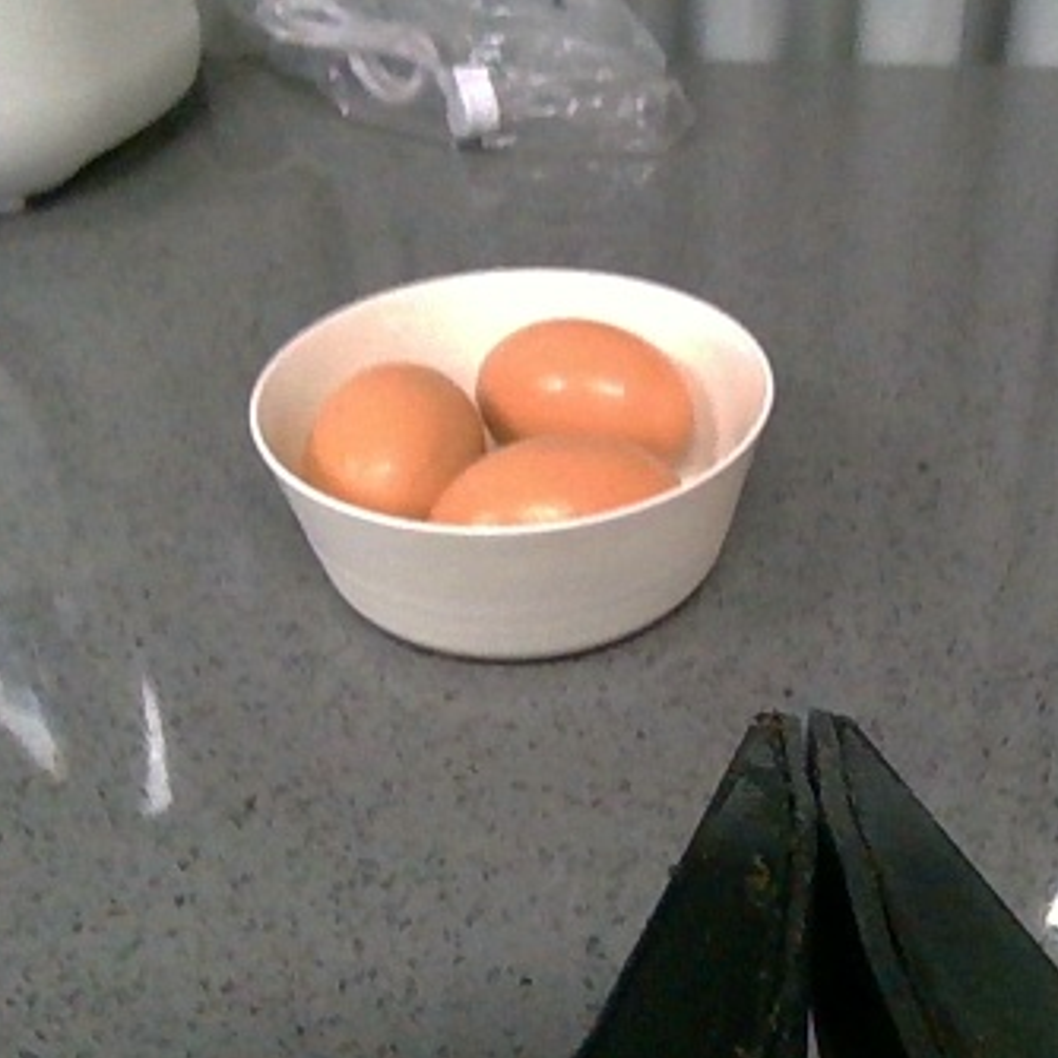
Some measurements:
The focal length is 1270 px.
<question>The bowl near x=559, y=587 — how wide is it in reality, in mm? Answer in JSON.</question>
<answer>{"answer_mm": 106}</answer>
